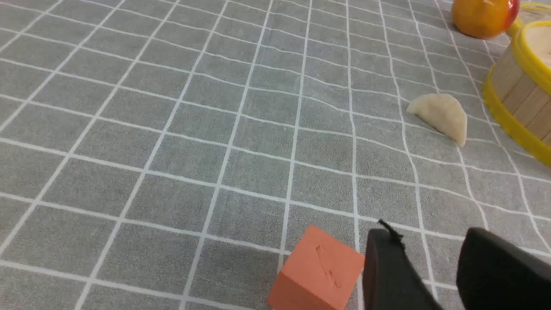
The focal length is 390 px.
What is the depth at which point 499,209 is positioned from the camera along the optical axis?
0.308 metres

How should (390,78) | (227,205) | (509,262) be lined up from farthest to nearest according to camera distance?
(390,78)
(227,205)
(509,262)

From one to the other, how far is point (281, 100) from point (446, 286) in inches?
7.60

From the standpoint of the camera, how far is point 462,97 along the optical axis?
0.416 meters

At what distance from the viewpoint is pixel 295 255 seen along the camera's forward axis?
19.7cm

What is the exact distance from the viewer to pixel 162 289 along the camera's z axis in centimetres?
20.5

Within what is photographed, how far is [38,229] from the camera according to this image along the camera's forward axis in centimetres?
21.3

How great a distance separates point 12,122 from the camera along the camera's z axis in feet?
0.854

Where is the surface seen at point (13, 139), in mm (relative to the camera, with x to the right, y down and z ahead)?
(-171, -13, 251)

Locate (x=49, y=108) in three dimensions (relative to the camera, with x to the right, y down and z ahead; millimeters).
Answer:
(-162, -36, 276)

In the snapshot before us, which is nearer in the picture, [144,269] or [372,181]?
[144,269]

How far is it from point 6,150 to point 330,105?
0.812 ft

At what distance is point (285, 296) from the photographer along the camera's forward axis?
198 mm

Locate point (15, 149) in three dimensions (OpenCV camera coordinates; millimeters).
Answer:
(-166, -6, 246)

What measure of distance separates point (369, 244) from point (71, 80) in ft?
0.916

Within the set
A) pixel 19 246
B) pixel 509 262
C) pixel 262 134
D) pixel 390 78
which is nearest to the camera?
pixel 509 262

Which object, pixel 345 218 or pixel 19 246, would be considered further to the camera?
pixel 345 218

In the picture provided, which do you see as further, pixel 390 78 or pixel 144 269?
pixel 390 78

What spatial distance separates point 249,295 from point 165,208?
75 mm

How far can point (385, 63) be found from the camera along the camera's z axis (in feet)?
1.418

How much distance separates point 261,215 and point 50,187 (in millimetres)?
128

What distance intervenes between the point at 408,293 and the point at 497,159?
319 mm

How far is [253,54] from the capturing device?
38.6cm
